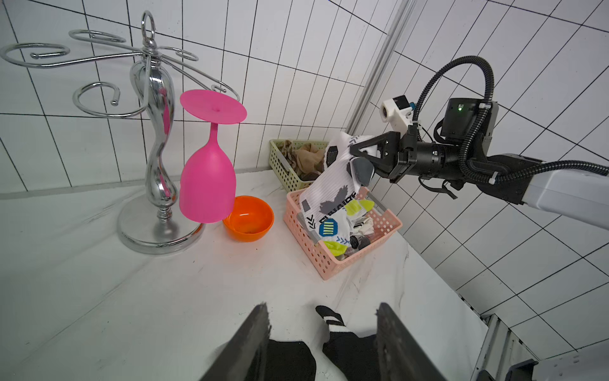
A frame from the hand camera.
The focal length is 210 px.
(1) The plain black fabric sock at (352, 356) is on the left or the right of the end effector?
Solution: Right.
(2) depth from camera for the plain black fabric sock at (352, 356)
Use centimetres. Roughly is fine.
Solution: Approximately 7 cm.
